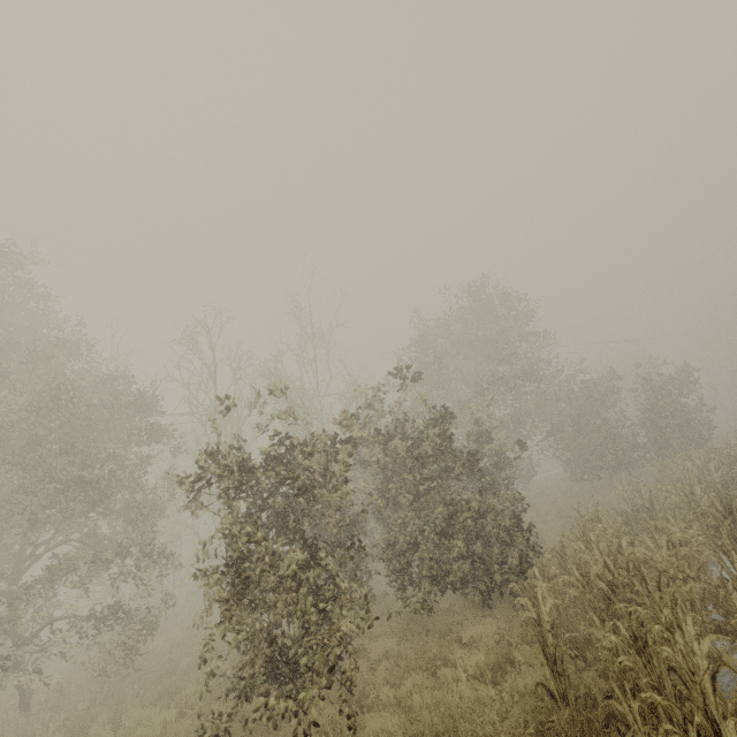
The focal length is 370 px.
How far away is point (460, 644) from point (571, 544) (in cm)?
338

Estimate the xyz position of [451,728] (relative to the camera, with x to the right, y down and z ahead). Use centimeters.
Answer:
(119, 512, 524)

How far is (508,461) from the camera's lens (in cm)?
1334

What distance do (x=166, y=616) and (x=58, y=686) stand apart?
24.5ft

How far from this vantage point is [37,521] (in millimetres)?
9609

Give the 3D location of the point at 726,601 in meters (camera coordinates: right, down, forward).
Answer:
(5.87, 3.83, 6.05)

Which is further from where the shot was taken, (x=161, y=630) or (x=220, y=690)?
(x=161, y=630)

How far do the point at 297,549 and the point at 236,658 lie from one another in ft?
22.3

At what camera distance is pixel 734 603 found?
596 centimetres

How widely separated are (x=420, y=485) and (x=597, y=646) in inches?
172

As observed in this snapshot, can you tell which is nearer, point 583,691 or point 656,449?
point 583,691

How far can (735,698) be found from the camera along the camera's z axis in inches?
159

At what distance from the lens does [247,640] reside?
5.86 metres

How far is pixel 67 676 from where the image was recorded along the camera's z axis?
562 inches

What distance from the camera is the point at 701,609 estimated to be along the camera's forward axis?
625 cm

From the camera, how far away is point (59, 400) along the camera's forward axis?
10.2 metres

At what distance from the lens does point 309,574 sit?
6055 millimetres

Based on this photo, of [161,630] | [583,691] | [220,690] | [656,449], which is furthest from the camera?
[656,449]

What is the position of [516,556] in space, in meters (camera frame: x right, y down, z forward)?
(3.50, 4.45, 8.71)

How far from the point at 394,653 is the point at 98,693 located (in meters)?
8.71

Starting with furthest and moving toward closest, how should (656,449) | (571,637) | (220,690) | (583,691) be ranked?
(656,449)
(220,690)
(571,637)
(583,691)

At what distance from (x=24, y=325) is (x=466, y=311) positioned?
804 inches

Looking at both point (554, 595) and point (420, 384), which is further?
point (420, 384)
